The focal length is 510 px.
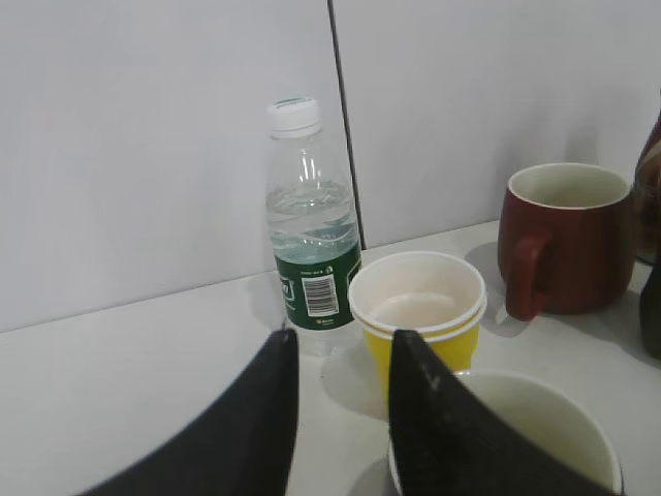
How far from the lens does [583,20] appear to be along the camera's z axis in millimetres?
432

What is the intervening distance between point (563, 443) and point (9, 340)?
420 millimetres

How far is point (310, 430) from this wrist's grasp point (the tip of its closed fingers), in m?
0.197

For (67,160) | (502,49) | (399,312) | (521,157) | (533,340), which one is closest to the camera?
(399,312)

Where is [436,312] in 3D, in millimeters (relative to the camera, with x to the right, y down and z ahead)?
(61, 48, 294)

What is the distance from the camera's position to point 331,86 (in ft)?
1.339

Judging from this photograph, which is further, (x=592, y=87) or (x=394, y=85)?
(x=592, y=87)

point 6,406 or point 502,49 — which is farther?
point 502,49

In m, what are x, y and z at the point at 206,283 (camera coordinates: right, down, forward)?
(-0.113, 0.049, 0.460)

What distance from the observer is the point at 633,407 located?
282 mm

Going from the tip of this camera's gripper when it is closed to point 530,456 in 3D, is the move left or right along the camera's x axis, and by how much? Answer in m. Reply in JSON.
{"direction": "right", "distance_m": 0.025}

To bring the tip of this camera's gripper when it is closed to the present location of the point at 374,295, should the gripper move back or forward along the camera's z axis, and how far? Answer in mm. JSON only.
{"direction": "forward", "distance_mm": 175}

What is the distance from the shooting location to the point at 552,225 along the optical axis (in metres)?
0.326

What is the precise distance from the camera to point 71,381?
366 mm

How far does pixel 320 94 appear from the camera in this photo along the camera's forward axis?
40.9 cm

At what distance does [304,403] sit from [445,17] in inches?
12.15

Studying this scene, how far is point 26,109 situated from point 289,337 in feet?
1.140

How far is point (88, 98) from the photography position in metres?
0.372

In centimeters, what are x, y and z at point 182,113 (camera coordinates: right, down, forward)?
(-11.4, -9.0, 39.2)

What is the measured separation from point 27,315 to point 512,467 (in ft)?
1.524

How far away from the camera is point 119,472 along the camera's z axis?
29.0 centimetres

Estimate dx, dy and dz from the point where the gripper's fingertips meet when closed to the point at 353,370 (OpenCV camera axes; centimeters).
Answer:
(1.3, 5.8, 21.7)

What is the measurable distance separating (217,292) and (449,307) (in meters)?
0.228

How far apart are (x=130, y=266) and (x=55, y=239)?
6.1 cm

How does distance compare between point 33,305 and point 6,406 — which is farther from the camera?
point 33,305

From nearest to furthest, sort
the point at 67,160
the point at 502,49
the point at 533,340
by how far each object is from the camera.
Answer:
the point at 533,340 < the point at 67,160 < the point at 502,49

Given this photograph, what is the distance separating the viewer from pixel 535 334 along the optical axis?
1.132 feet
